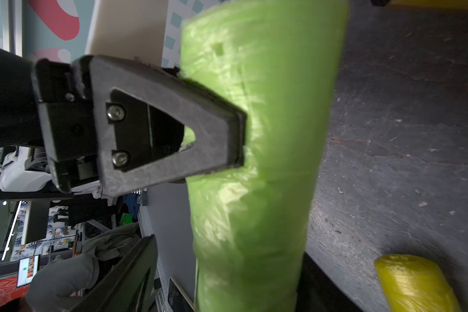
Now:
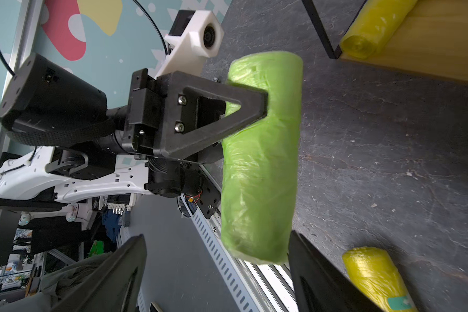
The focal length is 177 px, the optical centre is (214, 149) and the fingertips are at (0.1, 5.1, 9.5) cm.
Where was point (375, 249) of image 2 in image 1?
[422, 261]
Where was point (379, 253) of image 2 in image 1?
[428, 267]
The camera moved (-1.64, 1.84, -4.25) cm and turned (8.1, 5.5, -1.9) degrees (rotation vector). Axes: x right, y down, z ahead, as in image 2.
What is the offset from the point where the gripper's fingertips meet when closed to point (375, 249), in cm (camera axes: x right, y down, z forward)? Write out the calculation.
Same point in image 1: (422, 261)
Lens distortion: small
Without the rotation = (422, 261) rotated by (-8.1, -5.5, 1.9) degrees = (400, 292)
Disparity in y = 292 − 249 = 43 px
Pixels from centre = 292 − 149 = 143 px
Depth = (focal length × move down − pixels from centre × move ahead) / disparity = (177 × 1.84 − 143 × (-4.25)) / 43 = (325.68 − (-607.75)) / 43 = 933.43 / 43 = 21.7 cm
Right of the camera ≈ 19.8 cm
Down from the camera ≈ 11.5 cm
From the fingertips = (right, down, depth) − fingertips = (19.8, 11.5, 21.7) − (0.1, 5.1, 9.5) = (19.7, 6.4, 12.2) cm
Between the fingers? no
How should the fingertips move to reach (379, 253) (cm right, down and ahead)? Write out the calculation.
Same point in image 1: (428, 267)
Lens distortion: small
Without the rotation = (428, 267) rotated by (-8.1, -5.5, 1.9) degrees = (406, 298)
Disparity in y = 298 − 253 = 45 px
Pixels from centre = 298 − 149 = 149 px
Depth = (focal length × move down − pixels from centre × move ahead) / disparity = (177 × 1.84 − 149 × (-4.25)) / 45 = (325.68 − (-633.25)) / 45 = 958.93 / 45 = 21.3 cm
Right of the camera ≈ 20.0 cm
Down from the camera ≈ 11.7 cm
From the fingertips = (right, down, depth) − fingertips = (20.0, 11.7, 21.3) − (0.1, 5.1, 9.5) = (19.9, 6.6, 11.8) cm
Between the fingers? no
